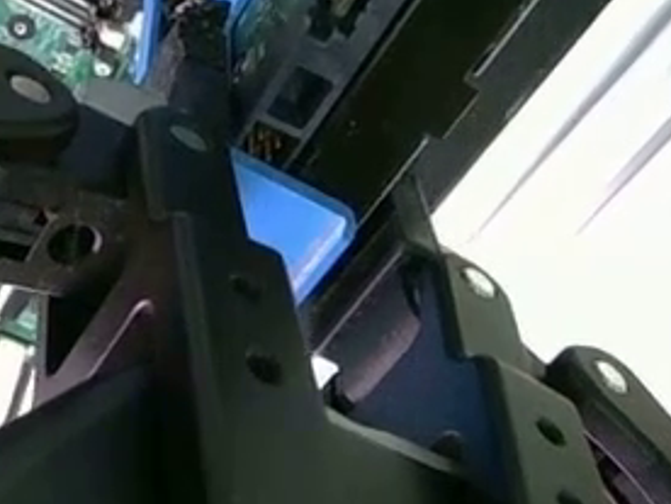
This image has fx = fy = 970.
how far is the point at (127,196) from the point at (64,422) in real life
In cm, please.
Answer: ~3.7 centimeters
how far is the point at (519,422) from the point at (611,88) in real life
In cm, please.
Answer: ~36.8 centimeters
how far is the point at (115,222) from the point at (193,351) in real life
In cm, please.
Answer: ~3.3 centimeters
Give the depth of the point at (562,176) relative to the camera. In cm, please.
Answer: ~46.4 centimeters
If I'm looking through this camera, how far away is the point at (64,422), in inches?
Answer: ~2.9 inches
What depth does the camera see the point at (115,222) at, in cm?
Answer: ~10.7 centimeters
